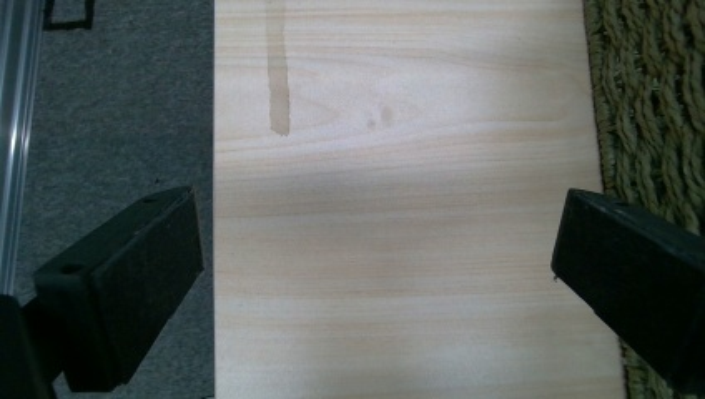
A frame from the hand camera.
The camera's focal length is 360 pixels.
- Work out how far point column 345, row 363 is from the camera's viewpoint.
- 16.2 centimeters.
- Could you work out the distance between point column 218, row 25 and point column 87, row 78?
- 86.2 centimeters.
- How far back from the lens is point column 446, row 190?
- 17.4 centimeters.
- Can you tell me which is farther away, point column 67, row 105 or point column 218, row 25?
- Point column 67, row 105.
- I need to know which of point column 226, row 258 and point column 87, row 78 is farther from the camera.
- Point column 87, row 78.
